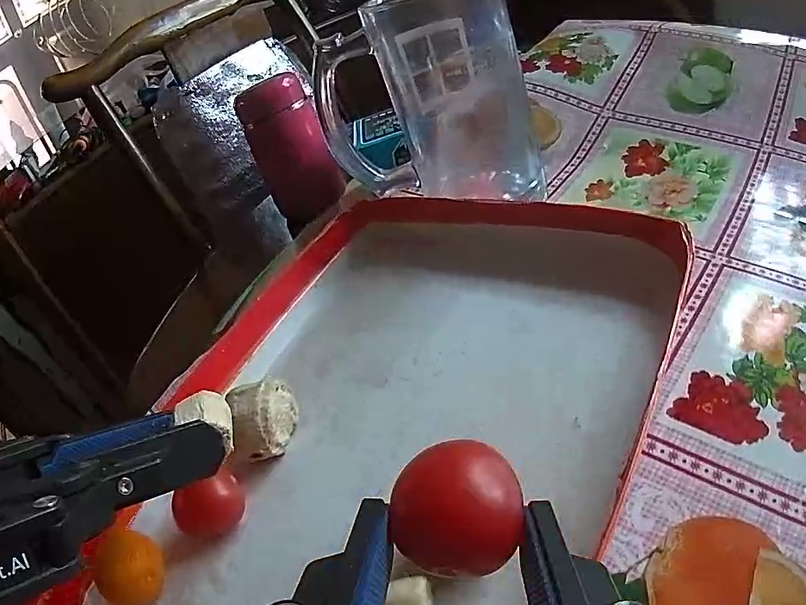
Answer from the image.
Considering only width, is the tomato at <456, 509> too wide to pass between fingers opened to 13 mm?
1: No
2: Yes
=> 2: Yes
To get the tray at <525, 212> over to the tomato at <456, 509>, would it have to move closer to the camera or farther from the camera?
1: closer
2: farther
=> 1: closer
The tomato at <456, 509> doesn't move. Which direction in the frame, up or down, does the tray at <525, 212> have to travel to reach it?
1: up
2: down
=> 2: down
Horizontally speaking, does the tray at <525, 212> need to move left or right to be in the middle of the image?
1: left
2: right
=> 1: left
